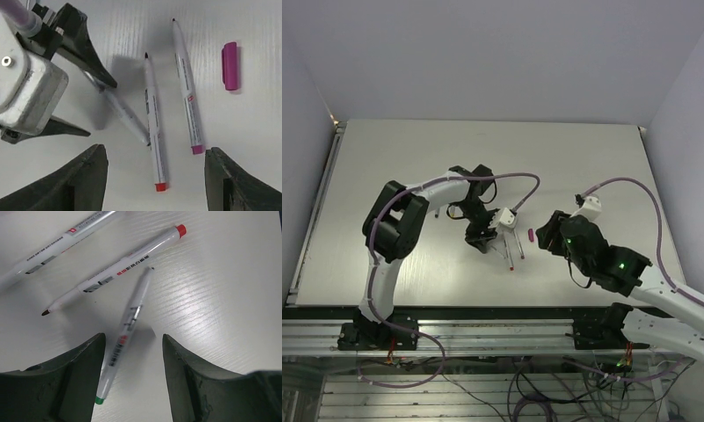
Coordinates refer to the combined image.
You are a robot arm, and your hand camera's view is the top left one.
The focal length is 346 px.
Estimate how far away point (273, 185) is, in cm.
28.3
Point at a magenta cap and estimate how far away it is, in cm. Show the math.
Position in the image: (231, 66)
Opposite edges: (230, 42), (230, 90)
Size in the image = 90 - 42 = 48 px
True size ~ 4.2 cm
Depth = focal length * true size / size in the image = 346 * 4.2 / 48 = 30.3 cm
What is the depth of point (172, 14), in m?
0.34
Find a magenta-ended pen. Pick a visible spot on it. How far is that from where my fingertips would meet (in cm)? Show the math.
Where the fingertips would meet: at (161, 151), depth ~ 14.9 cm
Magenta-ended pen: at (187, 92), depth ~ 32.0 cm
Forward = object depth - fingertip depth = 32.0 - 14.9 = 17.1 cm
Right of the fingertips ~ 2.1 cm
Down from the fingertips ~ -3.5 cm
Distance = sqrt(forward**2 + right**2 + down**2) = sqrt(17.1**2 + 2.1**2 + (-3.5)**2) = 17.6 cm
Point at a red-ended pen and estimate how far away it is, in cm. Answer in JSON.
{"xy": [155, 124], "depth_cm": 32.8}
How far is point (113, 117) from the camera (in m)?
0.35
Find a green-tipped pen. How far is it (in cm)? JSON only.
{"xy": [123, 110], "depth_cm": 34.4}
